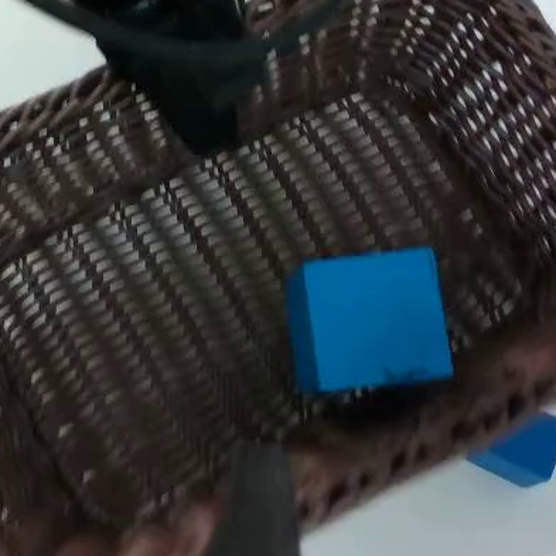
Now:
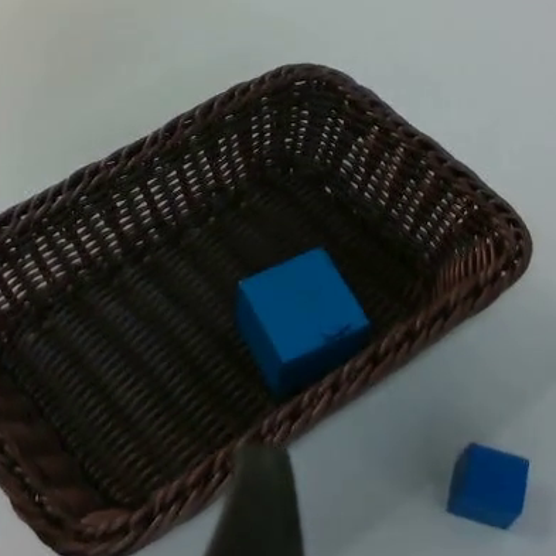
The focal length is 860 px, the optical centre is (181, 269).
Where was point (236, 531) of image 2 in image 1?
on the gripper
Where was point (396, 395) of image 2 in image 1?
hidden
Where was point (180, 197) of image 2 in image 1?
hidden
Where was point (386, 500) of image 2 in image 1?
hidden
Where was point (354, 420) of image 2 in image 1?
hidden
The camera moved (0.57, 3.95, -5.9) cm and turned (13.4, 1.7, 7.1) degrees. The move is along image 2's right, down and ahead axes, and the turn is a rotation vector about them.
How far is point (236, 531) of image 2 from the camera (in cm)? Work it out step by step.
Same point in image 1: it moves with the camera, so can't triangulate
Depth ≈ 9.2 cm
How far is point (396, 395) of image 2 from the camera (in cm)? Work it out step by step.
Same point in image 1: hidden, so can't triangulate
Depth ≈ 47.4 cm
